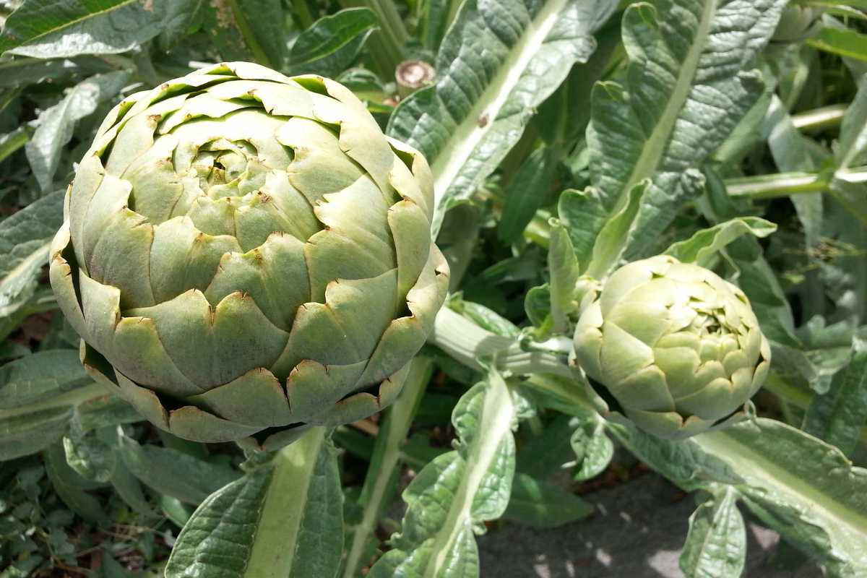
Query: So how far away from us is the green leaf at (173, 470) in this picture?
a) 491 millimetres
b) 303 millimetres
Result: a) 491 millimetres
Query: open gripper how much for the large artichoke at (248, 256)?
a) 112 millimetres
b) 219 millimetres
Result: a) 112 millimetres
